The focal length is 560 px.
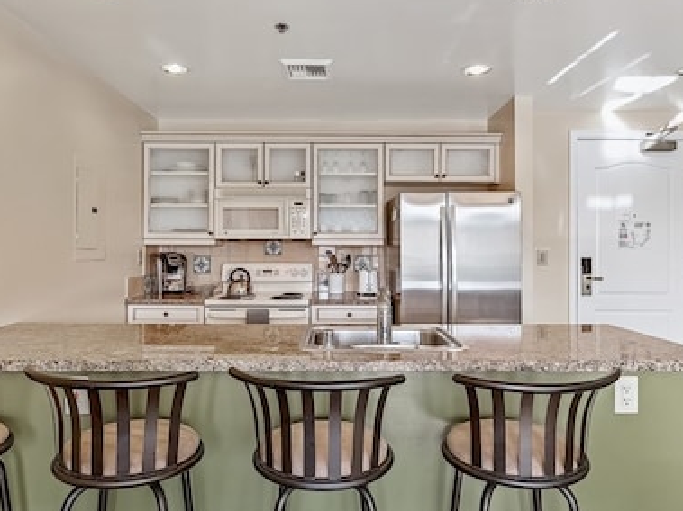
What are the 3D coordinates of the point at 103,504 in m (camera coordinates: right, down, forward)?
(-0.71, 0.74, 1.66)

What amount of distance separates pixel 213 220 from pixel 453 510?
298 centimetres

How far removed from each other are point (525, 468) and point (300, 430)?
2.07 ft

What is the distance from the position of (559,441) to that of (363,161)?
287 centimetres

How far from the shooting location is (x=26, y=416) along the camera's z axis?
6.04ft

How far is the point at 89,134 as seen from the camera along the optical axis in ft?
10.4

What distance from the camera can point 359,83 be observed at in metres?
3.37

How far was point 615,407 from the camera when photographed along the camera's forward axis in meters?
1.86

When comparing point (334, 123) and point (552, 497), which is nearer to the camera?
point (552, 497)

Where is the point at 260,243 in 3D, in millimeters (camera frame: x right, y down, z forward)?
(-653, -97, 4464)

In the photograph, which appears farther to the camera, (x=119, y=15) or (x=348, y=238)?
(x=348, y=238)

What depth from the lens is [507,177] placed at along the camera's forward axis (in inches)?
155

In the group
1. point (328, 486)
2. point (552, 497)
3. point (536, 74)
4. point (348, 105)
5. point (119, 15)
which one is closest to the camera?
point (328, 486)

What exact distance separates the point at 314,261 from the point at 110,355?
2766mm

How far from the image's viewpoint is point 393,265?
4.10 metres

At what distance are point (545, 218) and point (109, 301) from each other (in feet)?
10.2

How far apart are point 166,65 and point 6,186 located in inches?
45.1

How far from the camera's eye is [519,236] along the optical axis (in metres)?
3.63

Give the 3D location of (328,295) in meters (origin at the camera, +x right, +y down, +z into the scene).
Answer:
(-0.10, 0.31, 4.32)

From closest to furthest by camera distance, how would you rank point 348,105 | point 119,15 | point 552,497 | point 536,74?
point 552,497, point 119,15, point 536,74, point 348,105

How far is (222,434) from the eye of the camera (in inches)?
73.1

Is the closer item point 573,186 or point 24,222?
point 24,222

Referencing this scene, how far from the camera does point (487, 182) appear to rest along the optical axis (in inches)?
163
